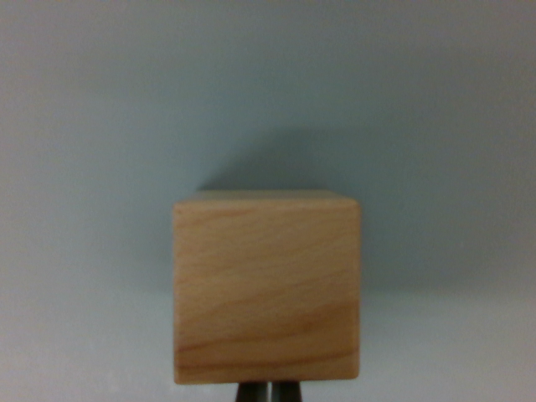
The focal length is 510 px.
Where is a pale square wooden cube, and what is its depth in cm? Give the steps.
Pixel: (266, 260)
Opposite edges: (173, 287), (358, 285)
Apparent span = √((358 - 173)² + (287 - 285)²) = 185 px
Actual span ≈ 4.1 cm
Distance from the camera = focal length × actual span / apparent span = 510 × 4.1 / 185 = 11.3 cm
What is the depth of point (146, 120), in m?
0.153
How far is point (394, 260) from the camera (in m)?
0.161
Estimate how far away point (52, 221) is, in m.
0.155
